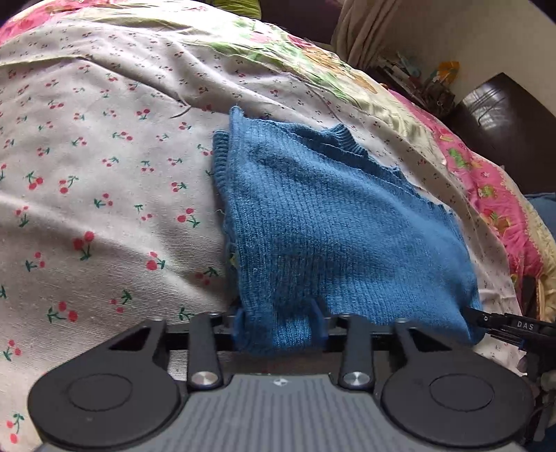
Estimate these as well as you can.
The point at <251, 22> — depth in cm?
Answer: Roughly 64.9 cm.
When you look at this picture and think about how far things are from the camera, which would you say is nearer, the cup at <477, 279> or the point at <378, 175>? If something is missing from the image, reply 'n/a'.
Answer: n/a
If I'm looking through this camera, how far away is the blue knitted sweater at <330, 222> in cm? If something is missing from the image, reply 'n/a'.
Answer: The depth is 19.4 cm.
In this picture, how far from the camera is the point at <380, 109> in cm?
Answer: Looks like 53.8 cm.
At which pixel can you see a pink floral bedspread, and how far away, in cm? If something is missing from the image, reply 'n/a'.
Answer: <493, 194>, 61.6 cm
